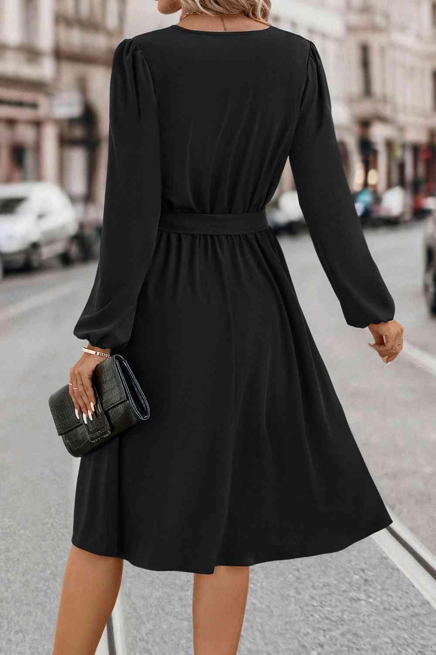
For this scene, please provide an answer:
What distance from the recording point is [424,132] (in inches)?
2721

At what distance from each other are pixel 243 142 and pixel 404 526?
2.35 metres

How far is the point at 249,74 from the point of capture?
7.93 feet

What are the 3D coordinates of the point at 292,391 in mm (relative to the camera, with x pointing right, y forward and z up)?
(184, 2547, -158)

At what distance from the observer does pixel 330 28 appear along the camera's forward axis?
59.5 m

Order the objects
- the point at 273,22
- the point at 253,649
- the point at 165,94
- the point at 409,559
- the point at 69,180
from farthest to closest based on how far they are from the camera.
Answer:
the point at 273,22 > the point at 69,180 > the point at 409,559 > the point at 253,649 > the point at 165,94

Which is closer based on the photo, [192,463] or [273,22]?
[192,463]

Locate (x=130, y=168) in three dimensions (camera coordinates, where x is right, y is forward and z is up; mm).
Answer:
(-202, 2387, 366)

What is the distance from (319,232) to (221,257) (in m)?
0.27

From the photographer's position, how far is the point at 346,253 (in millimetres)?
2564

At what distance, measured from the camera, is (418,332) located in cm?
1091

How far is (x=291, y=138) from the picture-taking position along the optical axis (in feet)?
8.25

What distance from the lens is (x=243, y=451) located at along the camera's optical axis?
2.50 meters

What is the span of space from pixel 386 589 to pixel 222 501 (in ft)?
4.30

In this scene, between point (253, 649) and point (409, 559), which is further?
point (409, 559)

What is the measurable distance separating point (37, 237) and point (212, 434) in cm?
1843

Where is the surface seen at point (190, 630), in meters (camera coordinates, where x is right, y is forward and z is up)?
(-0.09, 3.19, -0.93)

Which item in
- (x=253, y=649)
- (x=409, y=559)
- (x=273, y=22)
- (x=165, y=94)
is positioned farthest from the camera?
(x=273, y=22)

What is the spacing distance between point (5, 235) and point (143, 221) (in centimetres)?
1746

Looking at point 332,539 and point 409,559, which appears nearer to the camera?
point 332,539

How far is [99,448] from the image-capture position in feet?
8.14

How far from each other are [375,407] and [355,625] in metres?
3.74

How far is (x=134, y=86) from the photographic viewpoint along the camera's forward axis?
2359 millimetres
